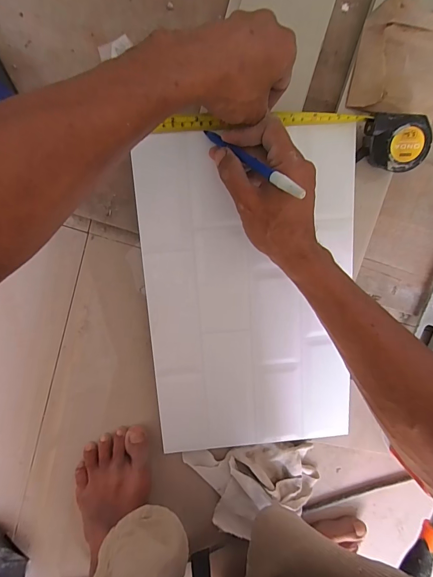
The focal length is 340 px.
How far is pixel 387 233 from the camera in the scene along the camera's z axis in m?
0.42

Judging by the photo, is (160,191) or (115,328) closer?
(160,191)

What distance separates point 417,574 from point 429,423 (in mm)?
279

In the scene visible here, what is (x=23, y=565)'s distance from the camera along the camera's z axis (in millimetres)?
458

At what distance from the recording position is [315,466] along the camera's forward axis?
48.3 centimetres

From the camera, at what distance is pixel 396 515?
1.738ft

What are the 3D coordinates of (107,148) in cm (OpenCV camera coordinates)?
(-6.6, -8.5, 20.4)

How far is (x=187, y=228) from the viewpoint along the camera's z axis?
15.23 inches

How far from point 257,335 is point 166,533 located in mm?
224

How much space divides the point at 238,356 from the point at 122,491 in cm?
23.1

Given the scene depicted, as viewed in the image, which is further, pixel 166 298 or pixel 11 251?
pixel 166 298

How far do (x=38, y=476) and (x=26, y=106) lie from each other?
19.14 inches

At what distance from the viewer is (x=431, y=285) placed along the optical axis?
435mm

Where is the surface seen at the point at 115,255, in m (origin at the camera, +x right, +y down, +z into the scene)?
(-0.127, -0.041, 0.423)

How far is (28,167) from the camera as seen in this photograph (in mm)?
172

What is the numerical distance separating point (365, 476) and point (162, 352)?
1.166 feet

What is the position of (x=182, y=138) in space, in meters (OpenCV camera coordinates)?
(-0.037, -0.162, 0.363)

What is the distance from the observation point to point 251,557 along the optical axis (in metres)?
0.40

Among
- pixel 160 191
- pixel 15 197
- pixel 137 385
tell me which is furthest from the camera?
pixel 137 385

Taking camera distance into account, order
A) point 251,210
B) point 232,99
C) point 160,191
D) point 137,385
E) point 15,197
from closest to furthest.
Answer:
point 15,197 < point 232,99 < point 251,210 < point 160,191 < point 137,385

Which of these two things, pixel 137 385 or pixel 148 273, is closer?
pixel 148 273

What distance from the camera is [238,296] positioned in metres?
0.41

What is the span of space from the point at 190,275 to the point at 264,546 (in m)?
0.32
